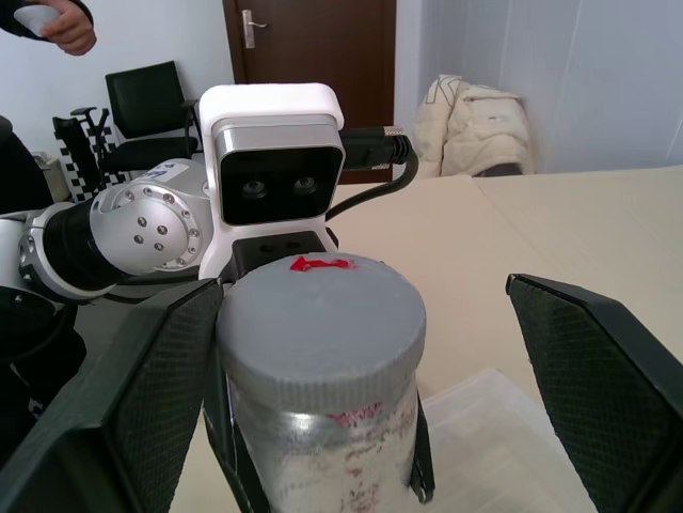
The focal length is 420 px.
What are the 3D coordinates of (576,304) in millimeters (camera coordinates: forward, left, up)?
(75, -43, -9)

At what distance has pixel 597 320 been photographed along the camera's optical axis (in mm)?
69

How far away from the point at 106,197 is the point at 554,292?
0.23 m

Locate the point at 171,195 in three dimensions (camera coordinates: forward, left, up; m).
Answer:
(0.227, 0.089, 0.033)

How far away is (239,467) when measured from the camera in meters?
0.10

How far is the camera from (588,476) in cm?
7.3

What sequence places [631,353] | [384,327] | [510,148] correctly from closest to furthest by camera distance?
[631,353] → [384,327] → [510,148]

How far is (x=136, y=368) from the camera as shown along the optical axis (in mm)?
61

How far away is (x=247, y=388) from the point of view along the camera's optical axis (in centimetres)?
8.3

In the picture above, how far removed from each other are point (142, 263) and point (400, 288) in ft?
0.64

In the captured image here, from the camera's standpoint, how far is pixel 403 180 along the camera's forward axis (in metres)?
0.19

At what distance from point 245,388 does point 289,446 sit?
0.60 inches

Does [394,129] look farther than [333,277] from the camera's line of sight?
Yes

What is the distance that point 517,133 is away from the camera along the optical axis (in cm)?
106.4

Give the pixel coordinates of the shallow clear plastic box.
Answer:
[501,439]

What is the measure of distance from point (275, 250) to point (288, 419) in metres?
0.09

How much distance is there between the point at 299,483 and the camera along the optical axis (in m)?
0.09

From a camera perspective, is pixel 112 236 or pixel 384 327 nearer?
pixel 384 327
